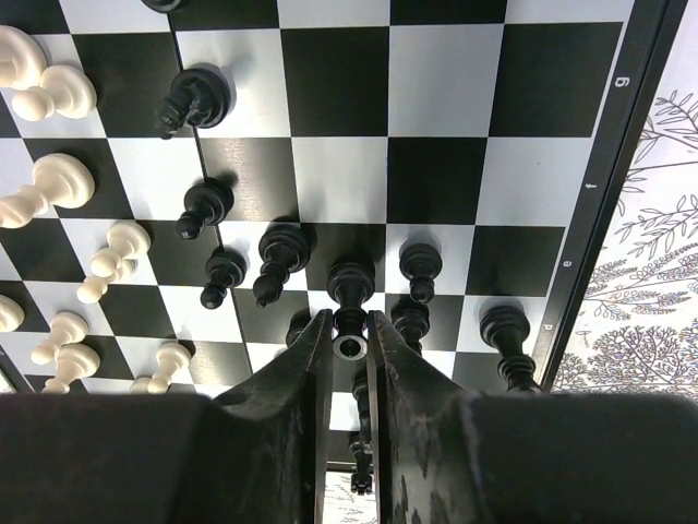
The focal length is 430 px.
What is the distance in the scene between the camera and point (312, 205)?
0.154 metres

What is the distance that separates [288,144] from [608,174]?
10.5 cm

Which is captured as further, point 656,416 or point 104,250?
point 104,250

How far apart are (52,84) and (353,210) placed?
3.97 inches

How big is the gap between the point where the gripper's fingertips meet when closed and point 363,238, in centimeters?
3.2

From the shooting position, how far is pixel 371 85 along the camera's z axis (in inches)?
5.08

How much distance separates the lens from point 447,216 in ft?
0.497

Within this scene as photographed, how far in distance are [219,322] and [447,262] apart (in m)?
0.103

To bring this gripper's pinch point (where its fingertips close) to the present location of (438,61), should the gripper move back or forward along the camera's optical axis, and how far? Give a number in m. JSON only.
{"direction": "back", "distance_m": 0.025}

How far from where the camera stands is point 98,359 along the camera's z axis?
0.211 meters

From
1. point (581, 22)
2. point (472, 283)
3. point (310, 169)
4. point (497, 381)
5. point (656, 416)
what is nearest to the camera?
point (656, 416)

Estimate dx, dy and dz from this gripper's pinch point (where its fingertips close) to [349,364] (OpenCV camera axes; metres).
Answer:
(0.000, 0.026, 0.050)

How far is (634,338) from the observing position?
19.8 cm

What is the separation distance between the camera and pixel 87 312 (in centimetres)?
19.4

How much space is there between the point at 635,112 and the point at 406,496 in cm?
12.8

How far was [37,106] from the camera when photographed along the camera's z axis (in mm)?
120

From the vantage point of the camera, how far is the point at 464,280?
16.6 centimetres

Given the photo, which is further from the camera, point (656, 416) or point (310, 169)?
point (310, 169)

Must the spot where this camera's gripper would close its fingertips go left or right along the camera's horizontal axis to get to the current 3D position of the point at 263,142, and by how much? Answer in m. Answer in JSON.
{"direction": "left", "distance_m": 0.028}

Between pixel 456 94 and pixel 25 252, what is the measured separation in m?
0.182

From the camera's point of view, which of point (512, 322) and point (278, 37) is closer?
point (278, 37)

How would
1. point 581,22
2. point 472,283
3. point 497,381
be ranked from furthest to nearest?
point 497,381 > point 472,283 > point 581,22

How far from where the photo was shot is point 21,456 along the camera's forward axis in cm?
3.1

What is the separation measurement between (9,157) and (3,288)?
7.0 centimetres

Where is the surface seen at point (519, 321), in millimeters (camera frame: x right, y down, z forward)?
(66, 22, 168)

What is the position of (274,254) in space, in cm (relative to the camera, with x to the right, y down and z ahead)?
(-2.8, -0.4, 15.2)

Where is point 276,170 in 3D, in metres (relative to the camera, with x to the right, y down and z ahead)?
(-0.027, -0.033, 0.147)
